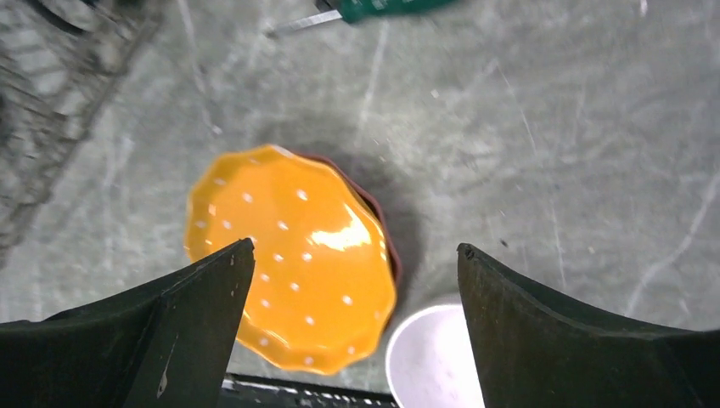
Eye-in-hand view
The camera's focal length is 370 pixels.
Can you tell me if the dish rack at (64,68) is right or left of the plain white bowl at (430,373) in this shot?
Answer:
left
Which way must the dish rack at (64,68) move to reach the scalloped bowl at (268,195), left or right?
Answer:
right
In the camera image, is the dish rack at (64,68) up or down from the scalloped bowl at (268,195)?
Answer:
up
